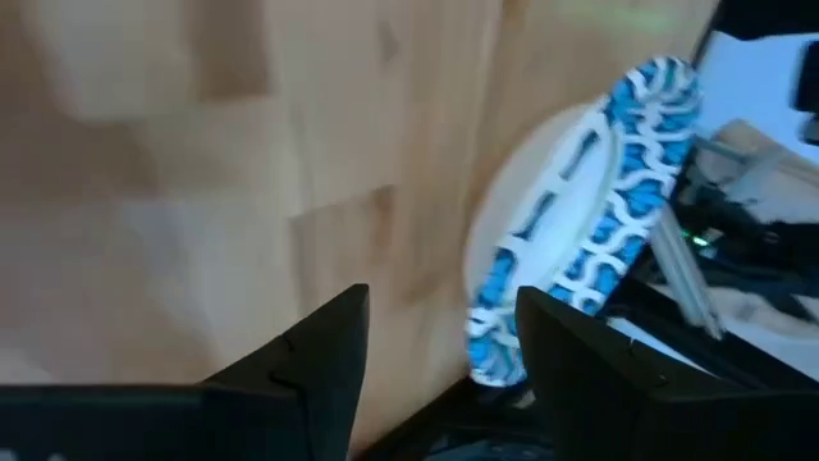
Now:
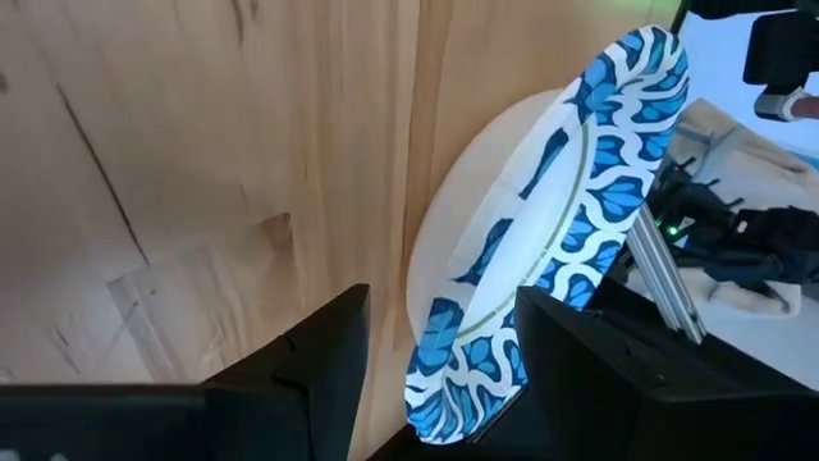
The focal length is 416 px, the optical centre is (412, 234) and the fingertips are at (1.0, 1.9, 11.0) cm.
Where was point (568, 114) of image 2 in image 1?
[600, 120]
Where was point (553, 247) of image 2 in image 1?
[583, 239]
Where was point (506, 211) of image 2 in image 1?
[549, 188]
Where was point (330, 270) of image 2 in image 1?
[413, 233]
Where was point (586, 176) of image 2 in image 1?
[614, 177]
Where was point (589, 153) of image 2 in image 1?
[617, 157]
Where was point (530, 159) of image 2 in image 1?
[569, 152]
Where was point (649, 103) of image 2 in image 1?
[668, 116]
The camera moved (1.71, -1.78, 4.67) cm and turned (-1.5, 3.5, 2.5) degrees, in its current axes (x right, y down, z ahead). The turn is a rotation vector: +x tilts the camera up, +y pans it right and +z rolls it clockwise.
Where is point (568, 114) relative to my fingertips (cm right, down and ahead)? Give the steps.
Same point in image 1: (600, 120)
Lens distortion: small, but there's too little parallax to triangulate reliably
Depth ≈ 12.2 cm
Right of the camera = (x - centre x) · depth / focal length = (568 - 412) · 12.2 / 416 = 4.6 cm
Down from the camera = (y - centre y) · depth / focal length = (114 - 234) · 12.2 / 416 = -3.5 cm
From the fingertips = (right, down, depth) - fingertips = (4.6, -3.5, 12.2) - (1.0, 1.9, 11.0) = (3.6, -5.4, 1.2) cm
Between the fingers? no
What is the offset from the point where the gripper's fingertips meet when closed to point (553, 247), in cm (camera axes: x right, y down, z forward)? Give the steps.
Same point in image 1: (583, 239)
Lens distortion: small
With the camera's turn undone = (583, 239) rotated by (1.5, -3.5, -2.5) degrees = (554, 221)
Parallax in y = 221 - 247 = -26 px
Pixels from centre = 221 - 234 = -13 px
Depth = (focal length · move down - pixels from centre · move ahead) / parallax = (416 · (-1.78) - (-13) · 4.67) / (-26) = (-740.48 - (-60.71)) / (-26) = -679.77 / (-26) = 26.1 cm
Right of the camera = (x - centre x) · depth / focal length = (553 - 412) · 26.1 / 416 = 8.8 cm
Down from the camera = (y - centre y) · depth / focal length = (247 - 234) · 26.1 / 416 = 0.8 cm
From the fingertips = (right, down, depth) - fingertips = (8.8, 0.8, 26.1) - (1.0, 1.9, 11.0) = (7.8, -1.1, 15.1) cm
Between the fingers? no
